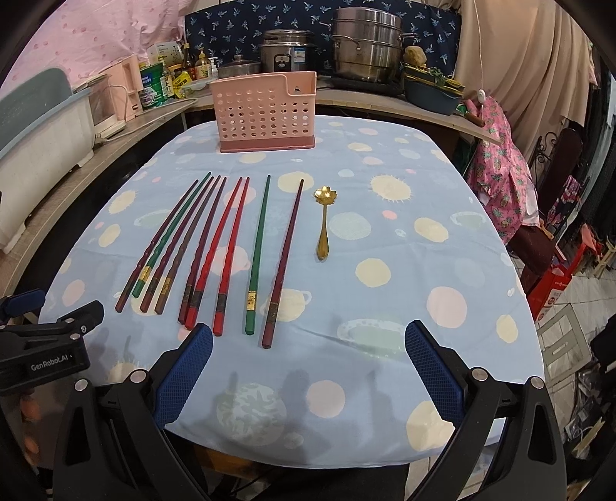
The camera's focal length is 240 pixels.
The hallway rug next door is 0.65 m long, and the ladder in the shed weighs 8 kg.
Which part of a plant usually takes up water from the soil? The roots
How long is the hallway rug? 0.65 m
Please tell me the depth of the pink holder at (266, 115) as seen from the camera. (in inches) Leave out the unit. 14.1
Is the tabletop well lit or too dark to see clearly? Well lit and clear
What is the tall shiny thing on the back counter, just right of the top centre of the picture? It is a large stacked metal pot that looks like a steamer.
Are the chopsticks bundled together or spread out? They are spread out side by side on the table.
